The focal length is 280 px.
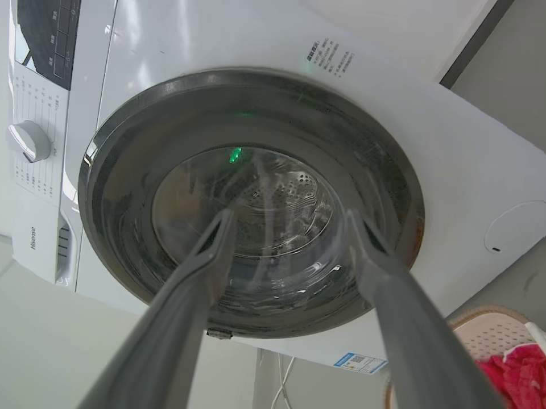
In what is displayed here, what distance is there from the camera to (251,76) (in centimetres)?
29.9

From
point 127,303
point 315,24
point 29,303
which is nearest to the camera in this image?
point 315,24

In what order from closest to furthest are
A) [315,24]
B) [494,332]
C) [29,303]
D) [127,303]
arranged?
[315,24], [494,332], [127,303], [29,303]

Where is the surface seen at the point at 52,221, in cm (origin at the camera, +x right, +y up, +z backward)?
(-35.9, -2.7, -46.5)

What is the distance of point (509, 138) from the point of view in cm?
37.3

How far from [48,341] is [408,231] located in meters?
1.340

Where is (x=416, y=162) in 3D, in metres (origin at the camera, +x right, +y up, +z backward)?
(0.205, 0.060, -0.393)

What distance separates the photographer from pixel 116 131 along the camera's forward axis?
1.081 ft

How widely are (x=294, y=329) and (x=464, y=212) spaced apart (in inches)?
14.34

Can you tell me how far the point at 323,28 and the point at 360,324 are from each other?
53.8 centimetres

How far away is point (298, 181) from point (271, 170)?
0.046m

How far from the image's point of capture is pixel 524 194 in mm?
418

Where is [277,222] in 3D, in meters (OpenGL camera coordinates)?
(0.007, -0.032, -0.497)

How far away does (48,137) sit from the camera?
404mm

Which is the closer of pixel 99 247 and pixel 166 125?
pixel 166 125

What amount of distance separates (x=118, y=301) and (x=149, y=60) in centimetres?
43.2

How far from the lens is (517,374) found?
1.339 ft

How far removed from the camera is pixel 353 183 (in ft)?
1.201

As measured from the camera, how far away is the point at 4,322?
1.066 metres

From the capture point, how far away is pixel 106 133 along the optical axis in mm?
333

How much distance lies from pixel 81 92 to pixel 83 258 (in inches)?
11.15

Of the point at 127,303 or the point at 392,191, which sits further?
the point at 127,303

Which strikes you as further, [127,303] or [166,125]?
[127,303]
